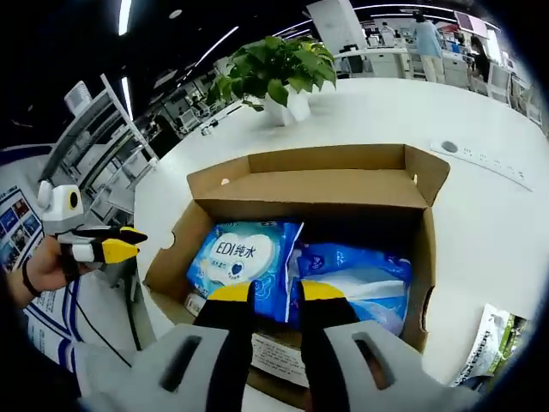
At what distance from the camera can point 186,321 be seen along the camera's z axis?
0.14 metres

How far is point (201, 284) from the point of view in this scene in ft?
0.70

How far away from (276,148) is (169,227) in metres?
0.36

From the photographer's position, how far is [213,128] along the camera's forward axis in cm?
101.1

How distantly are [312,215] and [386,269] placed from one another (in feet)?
0.27

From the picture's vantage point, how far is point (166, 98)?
4.52 metres

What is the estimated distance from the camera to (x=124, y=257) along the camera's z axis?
0.16m

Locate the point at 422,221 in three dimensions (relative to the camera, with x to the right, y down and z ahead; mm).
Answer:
(112, 14, 103)

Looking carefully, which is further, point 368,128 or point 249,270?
point 368,128

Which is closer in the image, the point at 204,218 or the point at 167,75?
the point at 204,218

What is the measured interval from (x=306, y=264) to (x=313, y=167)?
0.596ft

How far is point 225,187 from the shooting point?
0.924 feet

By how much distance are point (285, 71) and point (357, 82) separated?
0.48 m

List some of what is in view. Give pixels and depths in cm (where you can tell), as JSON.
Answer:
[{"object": "socket strip", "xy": [489, 159]}, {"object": "green-and-black pouch", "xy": [506, 343]}, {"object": "potted green plant", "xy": [283, 73], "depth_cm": 38.0}]

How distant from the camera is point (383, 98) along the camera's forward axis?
1.436ft

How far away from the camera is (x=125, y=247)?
158mm

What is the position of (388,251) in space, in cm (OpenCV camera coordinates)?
(9.8, 4.2, 13.1)

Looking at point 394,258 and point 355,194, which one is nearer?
point 394,258
